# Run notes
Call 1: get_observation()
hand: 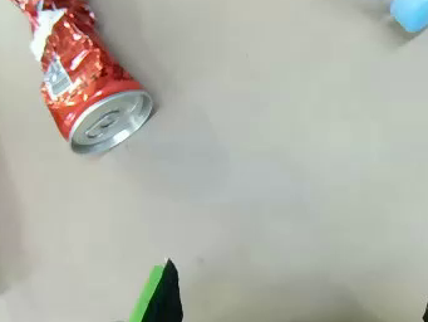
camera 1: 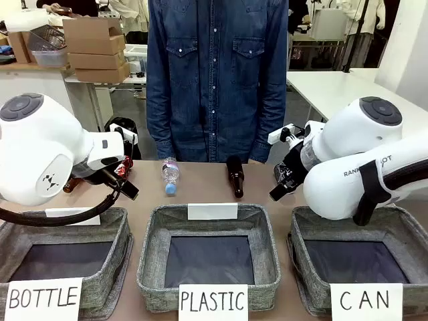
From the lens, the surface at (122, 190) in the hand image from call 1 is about 0.266 meters away.
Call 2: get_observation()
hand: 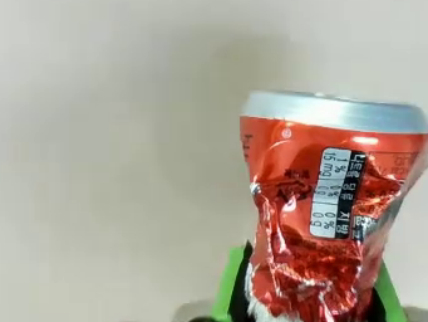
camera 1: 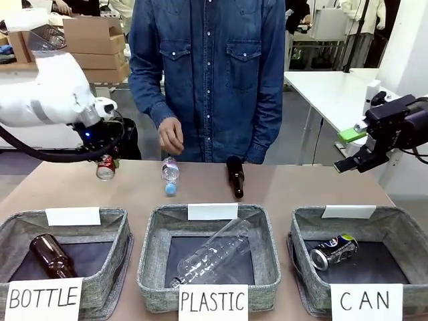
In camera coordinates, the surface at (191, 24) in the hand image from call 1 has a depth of 0.265 meters.
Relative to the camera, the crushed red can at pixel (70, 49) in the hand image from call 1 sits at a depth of 0.232 meters.
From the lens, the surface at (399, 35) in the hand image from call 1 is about 0.230 meters away.
